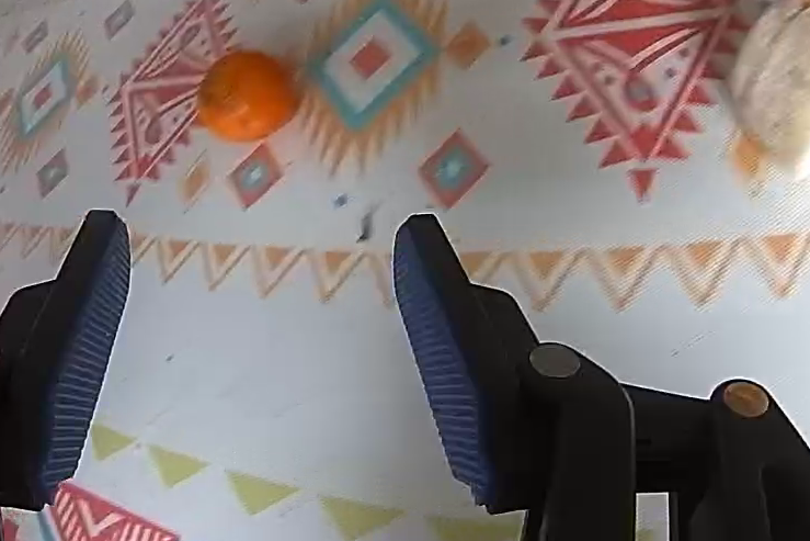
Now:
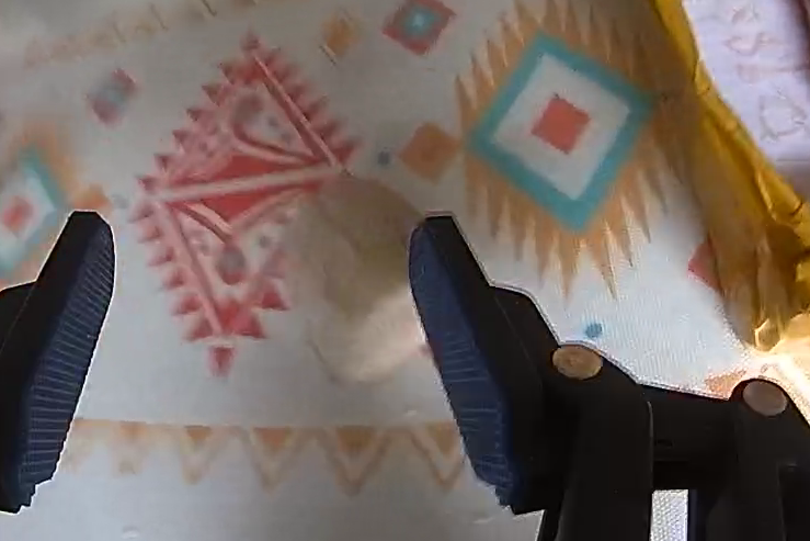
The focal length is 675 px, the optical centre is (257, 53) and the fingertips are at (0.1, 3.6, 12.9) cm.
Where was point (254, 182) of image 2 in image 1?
[650, 21]
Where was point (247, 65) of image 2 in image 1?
out of view
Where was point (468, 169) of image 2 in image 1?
out of view
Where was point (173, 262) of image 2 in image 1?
[578, 95]
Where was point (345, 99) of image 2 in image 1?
out of view
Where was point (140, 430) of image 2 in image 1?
[555, 259]
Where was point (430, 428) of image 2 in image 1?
out of view
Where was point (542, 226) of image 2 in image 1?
out of view
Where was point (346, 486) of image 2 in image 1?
[775, 291]
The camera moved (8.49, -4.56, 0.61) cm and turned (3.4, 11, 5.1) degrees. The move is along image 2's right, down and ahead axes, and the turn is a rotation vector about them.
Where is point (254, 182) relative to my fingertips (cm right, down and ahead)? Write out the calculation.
Same point in image 1: (650, 21)
Lens distortion: too large to triangulate
Depth ≈ 19.8 cm
Right of the camera = (x − centre x) × depth / focal length = (254 − 257) × 19.8 / 675 = -0.1 cm
Down from the camera = (y − centre y) × depth / focal length = (182 − 53) × 19.8 / 675 = 3.8 cm
From the fingertips = (right, down, depth) − fingertips = (-0.1, 3.8, 19.8) − (0.1, 3.6, 12.9) = (-0.2, 0.2, 6.9) cm
Between the fingers? no
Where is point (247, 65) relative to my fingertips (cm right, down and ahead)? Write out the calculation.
Same point in image 1: out of view, so can't triangulate
Depth ≈ 22.7 cm
Right of the camera = (x − centre x) × depth / focal length = (247 − 257) × 22.7 / 675 = -0.3 cm
Down from the camera = (y − centre y) × depth / focal length = (65 − 53) × 22.7 / 675 = 0.4 cm
From the fingertips = (right, down, depth) − fingertips = (-0.3, 0.4, 22.7) − (0.1, 3.6, 12.9) = (-0.4, -3.2, 9.8) cm
Between the fingers? no
